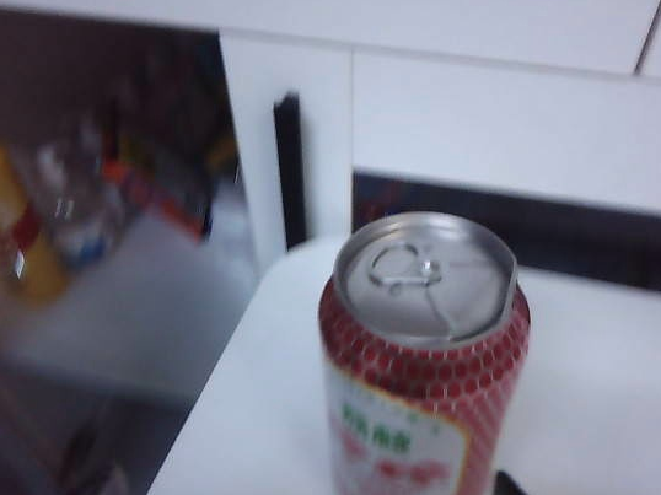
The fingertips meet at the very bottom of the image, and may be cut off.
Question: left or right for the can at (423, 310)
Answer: right

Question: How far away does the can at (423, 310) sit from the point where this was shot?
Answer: 15.8 centimetres

